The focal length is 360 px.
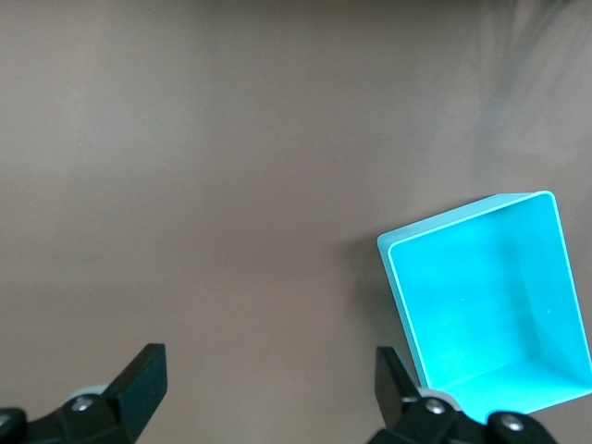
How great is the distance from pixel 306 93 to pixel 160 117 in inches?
8.81

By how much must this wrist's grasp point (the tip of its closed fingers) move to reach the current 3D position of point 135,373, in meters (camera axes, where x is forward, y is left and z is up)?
(-0.040, 0.046, 0.007)

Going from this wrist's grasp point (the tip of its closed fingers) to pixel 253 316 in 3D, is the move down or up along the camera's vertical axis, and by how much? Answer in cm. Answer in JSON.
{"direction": "down", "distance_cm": 9.5}

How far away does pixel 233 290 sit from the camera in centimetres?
58.6

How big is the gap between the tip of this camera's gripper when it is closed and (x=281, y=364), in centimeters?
48.4

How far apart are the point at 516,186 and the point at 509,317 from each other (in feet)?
0.74

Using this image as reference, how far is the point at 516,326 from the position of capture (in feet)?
2.02

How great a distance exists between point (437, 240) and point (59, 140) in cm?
61.2

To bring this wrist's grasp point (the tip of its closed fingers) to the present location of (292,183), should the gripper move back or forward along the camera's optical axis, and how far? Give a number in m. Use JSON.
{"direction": "forward", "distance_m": 0.398}

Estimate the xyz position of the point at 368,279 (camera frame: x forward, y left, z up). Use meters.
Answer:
(0.593, -0.116, -0.093)

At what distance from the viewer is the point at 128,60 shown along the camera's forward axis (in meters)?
0.52

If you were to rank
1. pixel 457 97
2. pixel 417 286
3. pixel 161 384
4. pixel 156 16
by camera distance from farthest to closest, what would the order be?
pixel 417 286, pixel 457 97, pixel 156 16, pixel 161 384

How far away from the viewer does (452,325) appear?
61.1 cm

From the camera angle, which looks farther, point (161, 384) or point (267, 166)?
point (267, 166)

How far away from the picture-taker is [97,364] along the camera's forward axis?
59.8cm

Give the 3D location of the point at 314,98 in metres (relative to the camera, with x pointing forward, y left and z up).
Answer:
(0.543, -0.024, 0.190)

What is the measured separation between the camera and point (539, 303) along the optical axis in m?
0.59

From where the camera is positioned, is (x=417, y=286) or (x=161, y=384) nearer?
(x=161, y=384)

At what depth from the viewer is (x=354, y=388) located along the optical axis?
62.5 cm

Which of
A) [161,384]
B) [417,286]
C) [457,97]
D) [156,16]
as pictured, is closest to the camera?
[161,384]

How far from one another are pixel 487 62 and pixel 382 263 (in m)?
0.35

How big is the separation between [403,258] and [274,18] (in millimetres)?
420

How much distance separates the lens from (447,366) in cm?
62.2

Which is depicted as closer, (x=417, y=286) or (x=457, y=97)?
(x=457, y=97)

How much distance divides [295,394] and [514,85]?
2.037 feet

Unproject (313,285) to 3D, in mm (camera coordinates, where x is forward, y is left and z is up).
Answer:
(591, -24, -102)

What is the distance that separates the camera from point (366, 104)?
0.55 meters
